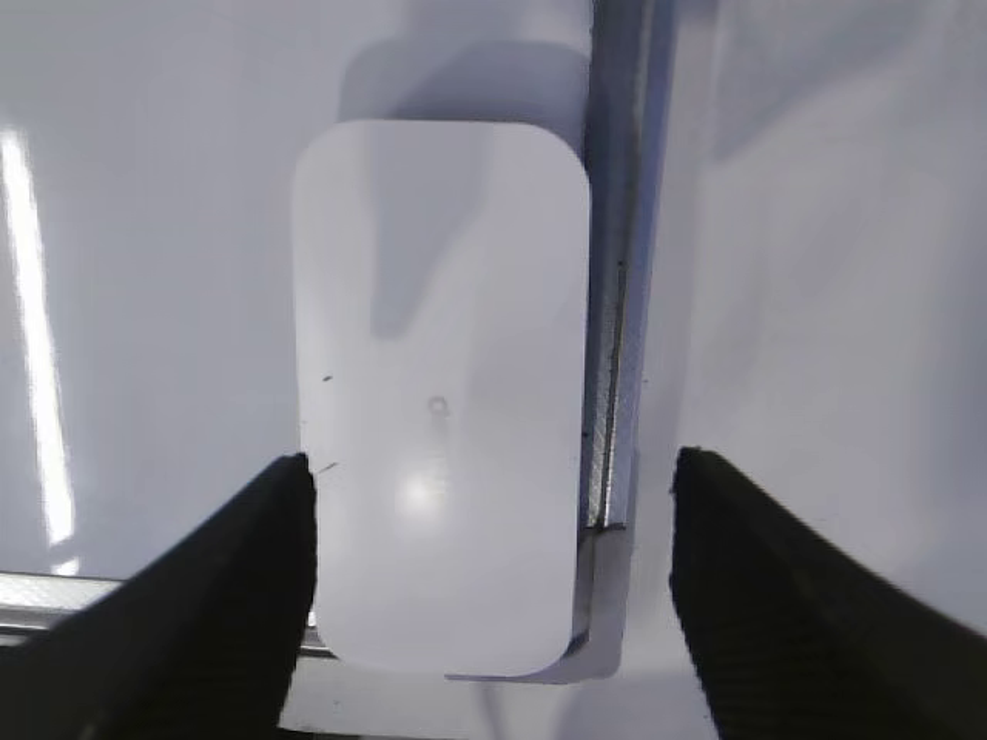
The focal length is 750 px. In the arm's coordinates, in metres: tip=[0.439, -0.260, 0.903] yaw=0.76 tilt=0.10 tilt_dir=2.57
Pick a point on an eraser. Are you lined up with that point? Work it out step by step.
Eraser: pixel (444, 395)
Spot straight below the gripper: (491, 394)
Error right in the image ≈ -0.010 m
Error up in the image ≈ 0.000 m
Image right, in the arm's axes = (cos(yaw), sin(yaw)) = (cos(0.76), sin(0.76)) = (0.725, 0.689)
Image up, in the arm's axes = (-sin(yaw), cos(yaw)) = (-0.689, 0.725)
Move = error right × image right + error up × image up = -0.010 × (0.725, 0.689) + 0.000 × (-0.689, 0.725) = (-0.007, -0.007) m
New position = tip + move = (0.439, -0.260) + (-0.007, -0.007) = (0.432, -0.267) m
Length of the move = √((-0.007)² + (-0.007)²) = 0.010 m
Lined up (within 0.02 m)? 0.010 < 0.02, so yes
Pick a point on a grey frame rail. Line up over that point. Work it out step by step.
Grey frame rail: pixel (616, 309)
Spot straight below the gripper: (491, 394)
Error right in the image ≈ 0.031 m
Error up in the image ≈ 0.011 m
Image right, in the arm's axes = (cos(yaw), sin(yaw)) = (cos(0.76), sin(0.76)) = (0.725, 0.689)
Image up, in the arm's axes = (-sin(yaw), cos(yaw)) = (-0.689, 0.725)
Move = error right × image right + error up × image up = 0.031 × (0.725, 0.689) + 0.011 × (-0.689, 0.725) = (0.015, 0.029) m
New position = tip + move = (0.439, -0.260) + (0.015, 0.029) = (0.454, -0.231) m
Length of the move = √(0.015² + 0.029²) = 0.033 m
Already lined up (within 0.02 m)? 0.033 ≥ 0.02, so no
